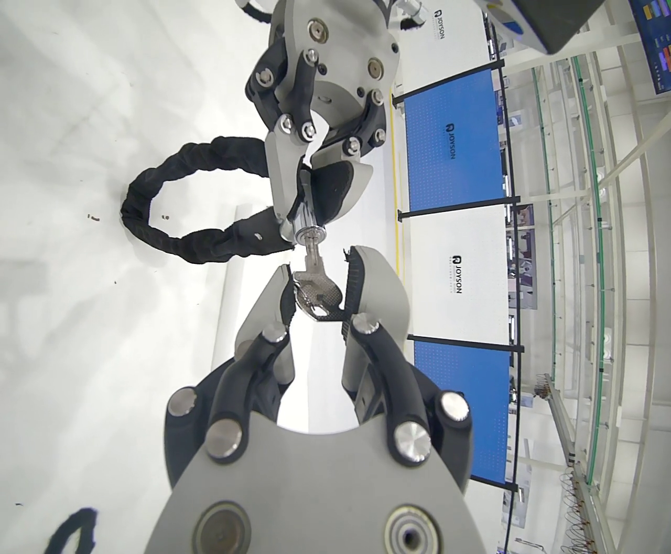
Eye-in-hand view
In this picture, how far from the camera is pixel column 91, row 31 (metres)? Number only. 0.263
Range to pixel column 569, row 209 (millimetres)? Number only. 3557
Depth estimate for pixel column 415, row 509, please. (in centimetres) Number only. 4.7
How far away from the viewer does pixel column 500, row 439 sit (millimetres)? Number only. 2415
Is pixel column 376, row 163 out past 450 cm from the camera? No
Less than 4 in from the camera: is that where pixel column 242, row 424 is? Yes
